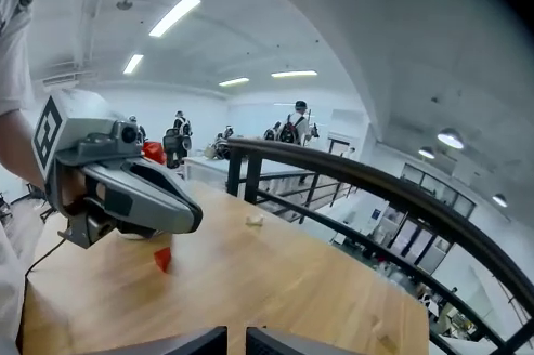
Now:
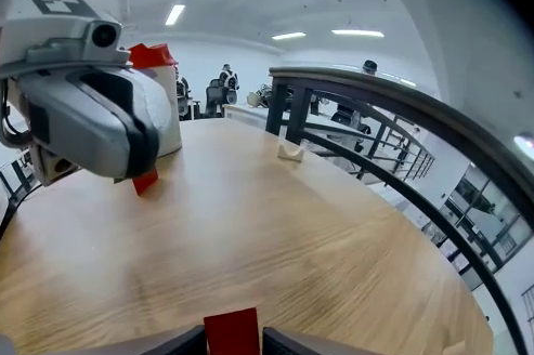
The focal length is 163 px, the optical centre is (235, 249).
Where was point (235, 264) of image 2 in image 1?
[245, 308]
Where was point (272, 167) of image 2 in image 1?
[241, 231]
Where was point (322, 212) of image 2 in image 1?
[282, 265]
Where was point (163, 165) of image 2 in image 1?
[167, 241]
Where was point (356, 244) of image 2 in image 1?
[305, 280]
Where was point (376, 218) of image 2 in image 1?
[316, 258]
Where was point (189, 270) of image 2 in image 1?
[223, 316]
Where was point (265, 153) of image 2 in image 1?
[234, 220]
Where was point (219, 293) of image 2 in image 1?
[243, 324]
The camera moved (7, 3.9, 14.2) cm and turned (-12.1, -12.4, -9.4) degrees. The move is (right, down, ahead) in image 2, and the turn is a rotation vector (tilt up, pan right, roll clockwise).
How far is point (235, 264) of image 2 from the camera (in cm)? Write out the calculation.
In image 1: (245, 308)
Lens distortion: small
Corrected for the turn = (245, 308) rotated by (12.1, 12.4, 9.4) degrees = (273, 276)
Parallax in x = 273 - 235 = 38 px
Pixels from centre = 273 - 235 = 38 px
Depth = (focal length · move right - pixels from centre · move ahead) / parallax = (163 · 7 - 38 · 14.2) / 38 = (1141 - 539.6) / 38 = 601.4 / 38 = 15.8 cm
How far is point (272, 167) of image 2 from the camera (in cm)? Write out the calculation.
In image 1: (241, 231)
Lens distortion: too large to triangulate
Depth ≈ 30.9 cm
